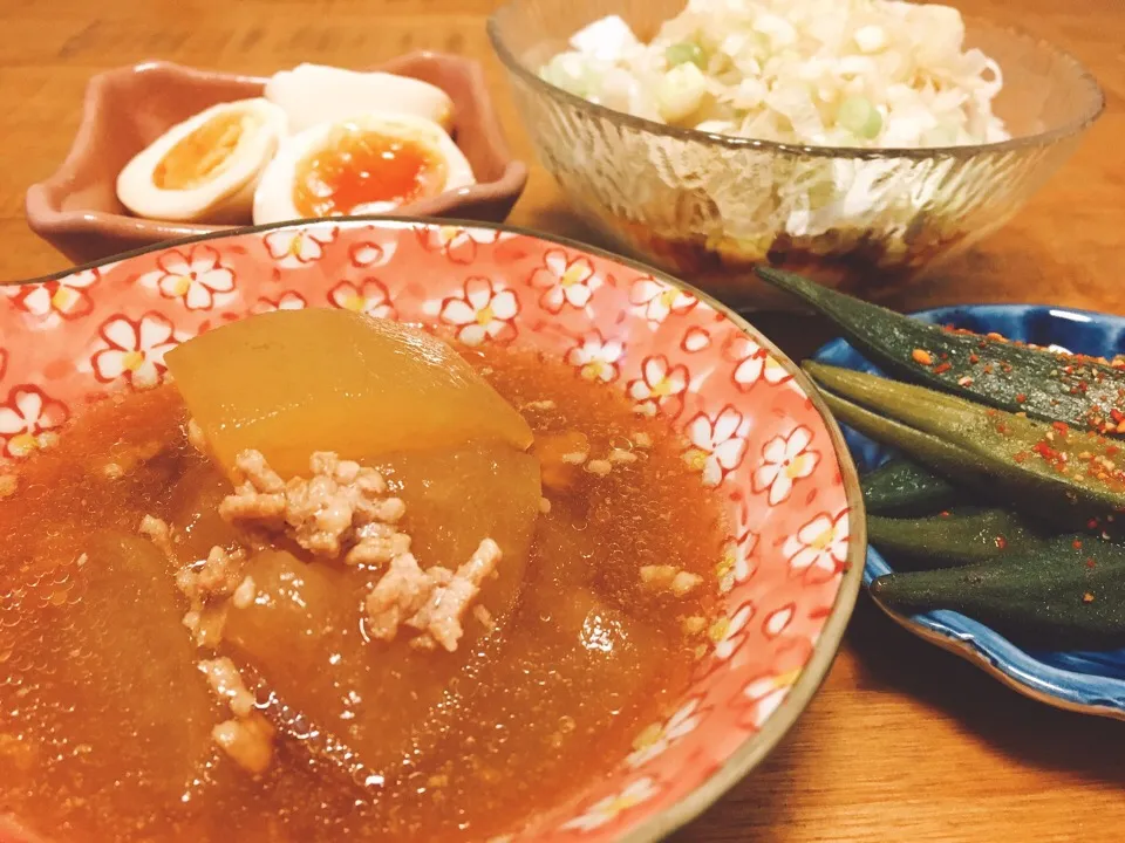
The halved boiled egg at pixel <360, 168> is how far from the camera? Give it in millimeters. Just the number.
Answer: 288
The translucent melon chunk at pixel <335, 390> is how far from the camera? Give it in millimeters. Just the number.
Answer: 182
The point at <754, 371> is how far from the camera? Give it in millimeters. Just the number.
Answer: 197
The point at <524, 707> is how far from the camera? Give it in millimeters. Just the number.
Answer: 174
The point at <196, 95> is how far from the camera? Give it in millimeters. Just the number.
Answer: 317
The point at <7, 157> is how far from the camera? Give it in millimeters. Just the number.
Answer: 321
